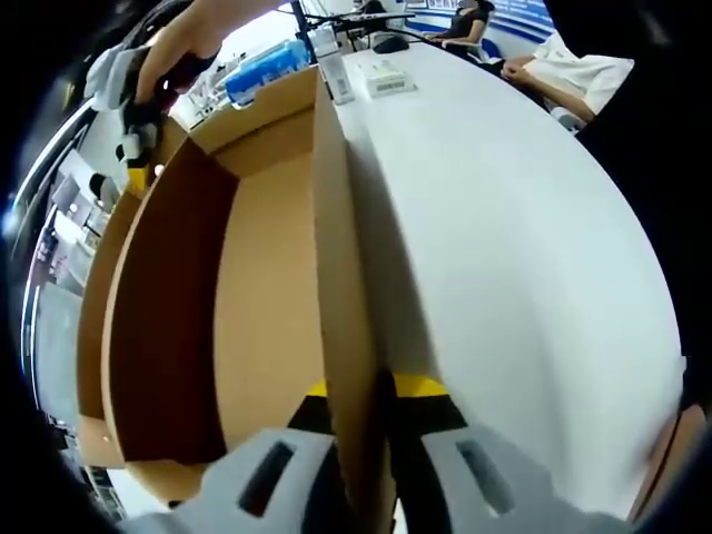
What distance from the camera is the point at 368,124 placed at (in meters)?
0.23

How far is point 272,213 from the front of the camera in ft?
0.65

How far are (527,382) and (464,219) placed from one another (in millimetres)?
118

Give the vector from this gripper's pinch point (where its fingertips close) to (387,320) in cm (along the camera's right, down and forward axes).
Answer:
(1.2, -2.0, 1.5)

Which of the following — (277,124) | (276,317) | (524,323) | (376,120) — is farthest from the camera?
(376,120)

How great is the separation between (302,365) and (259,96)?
229 mm

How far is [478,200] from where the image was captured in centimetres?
16.1

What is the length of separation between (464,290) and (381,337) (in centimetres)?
5.9

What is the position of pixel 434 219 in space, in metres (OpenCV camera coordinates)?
(0.045, -0.037, 0.162)

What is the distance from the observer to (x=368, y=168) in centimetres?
19.6

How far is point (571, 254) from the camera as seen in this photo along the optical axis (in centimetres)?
12.8

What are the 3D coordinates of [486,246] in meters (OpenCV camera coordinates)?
(0.078, -0.016, 0.146)

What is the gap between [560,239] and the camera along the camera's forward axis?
135mm

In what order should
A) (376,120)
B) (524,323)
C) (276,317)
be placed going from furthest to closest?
(376,120), (276,317), (524,323)

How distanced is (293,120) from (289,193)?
7.6cm

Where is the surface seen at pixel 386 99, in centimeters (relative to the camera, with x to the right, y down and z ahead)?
(1.9, -22.9, 25.3)

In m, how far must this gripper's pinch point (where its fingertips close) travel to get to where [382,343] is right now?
0.01

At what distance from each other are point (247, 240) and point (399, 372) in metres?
0.17

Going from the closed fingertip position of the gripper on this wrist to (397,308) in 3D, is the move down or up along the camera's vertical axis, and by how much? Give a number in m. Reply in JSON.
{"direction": "up", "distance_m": 0.027}

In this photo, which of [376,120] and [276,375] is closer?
[276,375]

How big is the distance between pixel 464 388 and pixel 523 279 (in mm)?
79

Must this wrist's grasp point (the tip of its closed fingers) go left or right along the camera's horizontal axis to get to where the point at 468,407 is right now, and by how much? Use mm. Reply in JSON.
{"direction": "right", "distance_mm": 58}

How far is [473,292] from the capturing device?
0.446 ft

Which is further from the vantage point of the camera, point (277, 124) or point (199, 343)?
point (277, 124)

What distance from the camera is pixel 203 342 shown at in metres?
0.16

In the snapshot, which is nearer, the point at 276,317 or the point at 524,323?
the point at 524,323

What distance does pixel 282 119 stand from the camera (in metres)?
0.18
